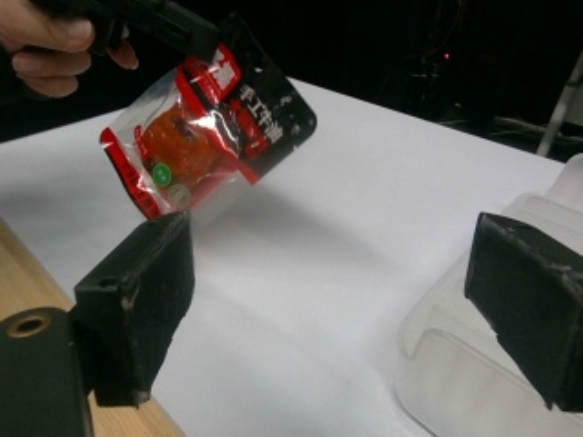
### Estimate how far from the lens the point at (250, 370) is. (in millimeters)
Depth: 254 mm.

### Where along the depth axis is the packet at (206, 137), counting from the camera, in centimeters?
The depth is 27.7 cm.

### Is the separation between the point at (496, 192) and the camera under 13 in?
no

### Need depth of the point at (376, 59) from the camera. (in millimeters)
Maybe 1714 mm.

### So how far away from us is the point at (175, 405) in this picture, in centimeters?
It's about 23.5 cm away.

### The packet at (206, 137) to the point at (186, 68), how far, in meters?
Around 0.053 m, point to point.

